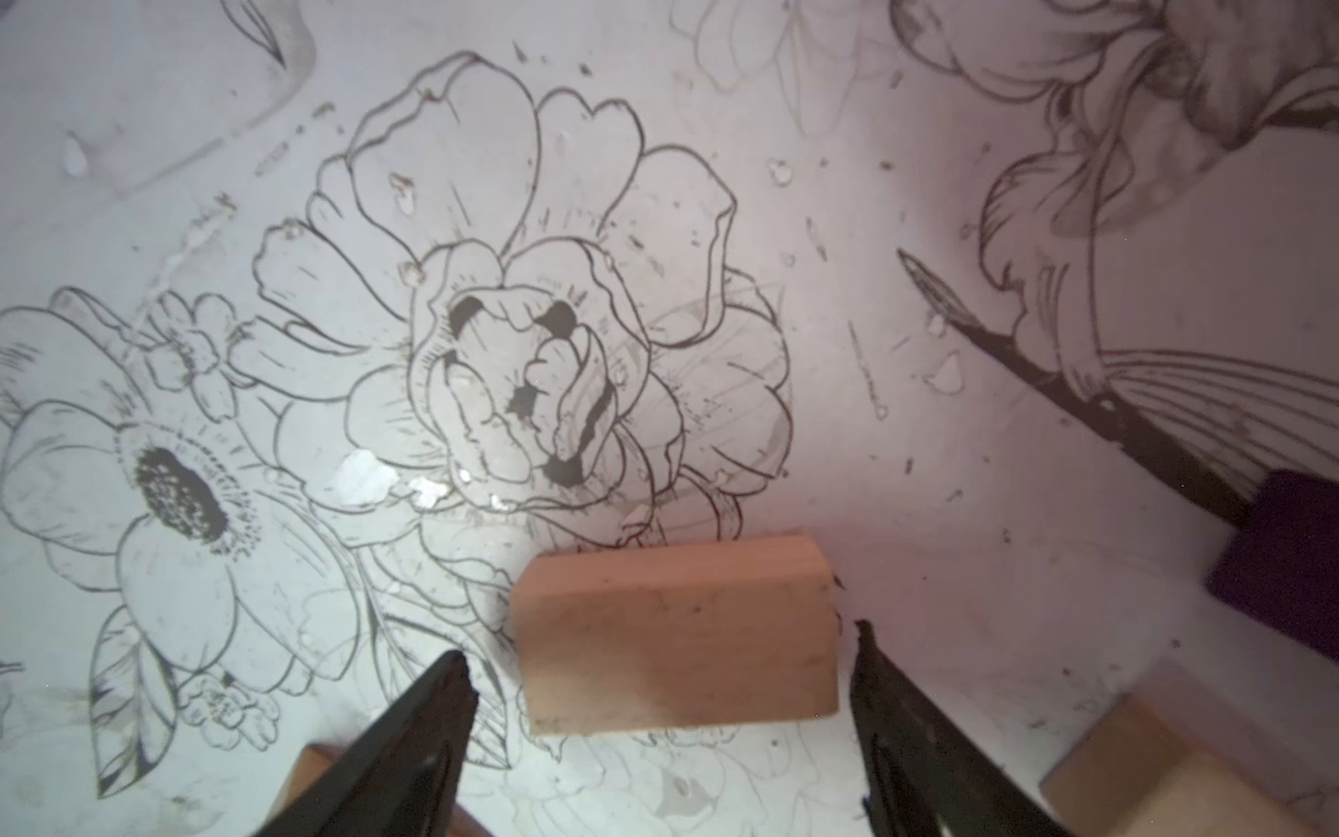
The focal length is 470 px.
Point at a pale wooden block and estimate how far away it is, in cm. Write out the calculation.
Location: (671, 635)
Edge pixels: (518, 649), (835, 624)
Apparent size = sqrt((835 - 518)**2 + (649 - 624)**2) = 318 px
Actual size ~ 5.9 cm
Depth = focal length * actual size / apparent size = 470 * 5.9 / 318 = 8.7 cm
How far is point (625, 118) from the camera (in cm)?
8.6
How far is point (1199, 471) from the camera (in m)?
0.091
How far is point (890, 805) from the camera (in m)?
0.082
